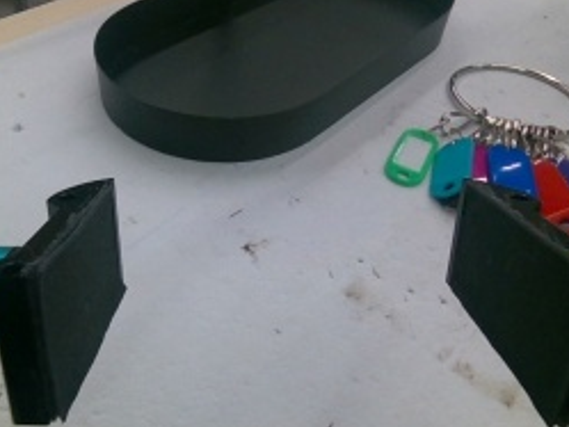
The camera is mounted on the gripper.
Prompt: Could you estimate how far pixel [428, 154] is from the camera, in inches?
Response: approx. 11.4 inches

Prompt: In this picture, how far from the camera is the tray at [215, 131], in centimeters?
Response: approx. 25.1 centimeters

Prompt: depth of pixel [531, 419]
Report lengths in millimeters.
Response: approx. 190 millimeters

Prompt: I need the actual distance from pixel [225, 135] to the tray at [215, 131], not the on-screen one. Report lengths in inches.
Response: approx. 0.2 inches

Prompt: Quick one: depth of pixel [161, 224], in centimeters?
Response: approx. 23.2 centimeters

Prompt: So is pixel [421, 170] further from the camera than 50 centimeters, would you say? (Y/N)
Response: N

